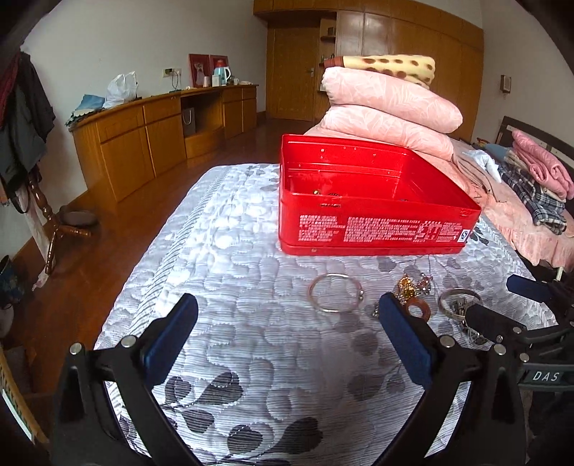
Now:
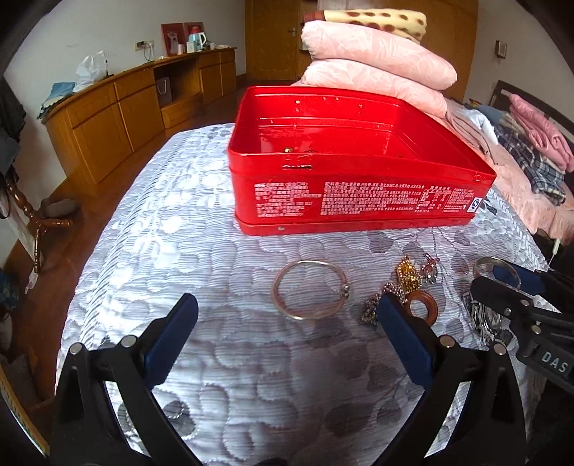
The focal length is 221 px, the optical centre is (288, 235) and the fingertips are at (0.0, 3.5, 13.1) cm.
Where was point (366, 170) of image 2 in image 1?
[380, 210]
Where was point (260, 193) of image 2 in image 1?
[303, 222]
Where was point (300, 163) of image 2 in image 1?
[333, 202]
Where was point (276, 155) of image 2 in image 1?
[317, 196]
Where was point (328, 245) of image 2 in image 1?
[348, 265]
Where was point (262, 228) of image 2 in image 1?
[299, 249]
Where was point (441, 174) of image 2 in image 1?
[438, 212]
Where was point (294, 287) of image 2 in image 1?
[324, 291]
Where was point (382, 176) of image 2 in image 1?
[389, 214]
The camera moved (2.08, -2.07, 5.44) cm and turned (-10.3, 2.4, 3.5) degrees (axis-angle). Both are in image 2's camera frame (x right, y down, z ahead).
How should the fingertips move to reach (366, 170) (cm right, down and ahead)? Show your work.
Match in image 1: (380, 210)
Lens distortion: small
With the camera's turn undone = (380, 210) rotated by (10.3, -2.4, -3.5) degrees = (370, 164)
Shift in y = 164 - 170 = -6 px, too small to triangulate
Depth by eye: about 12.9 cm
Right of the camera: about 4.9 cm
Down from the camera: about -4.1 cm
Offset = (right, down, depth) - fingertips = (4.9, -4.1, 12.9) - (0.0, 3.5, 13.1) = (4.9, -7.6, -0.2) cm
If I closed now, would that point be between the fingertips? no
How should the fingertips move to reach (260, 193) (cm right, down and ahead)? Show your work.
Match in image 1: (303, 222)
Lens distortion: small
With the camera's turn undone = (303, 222) rotated by (10.3, -2.4, -3.5) degrees = (292, 181)
Shift in x = 292 - 260 = 32 px
Pixels from centre = 292 - 288 = 4 px
Depth = (focal length * move right - pixels from centre * move ahead) / shift = (221 * 2.08 - 4 * 5.44) / 32 = (459.68 - 21.76) / 32 = 437.92 / 32 = 13.7 cm
Right of the camera = (x - centre x) * depth / focal length = (260 - 288) * 13.7 / 221 = -1.7 cm
Down from the camera = (y - centre y) * depth / focal length = (193 - 235) * 13.7 / 221 = -2.6 cm
Offset = (right, down, depth) - fingertips = (-1.7, -2.6, 13.7) - (0.0, 3.5, 13.1) = (-1.7, -6.1, 0.6) cm
If I closed now, would that point be between the fingertips? no
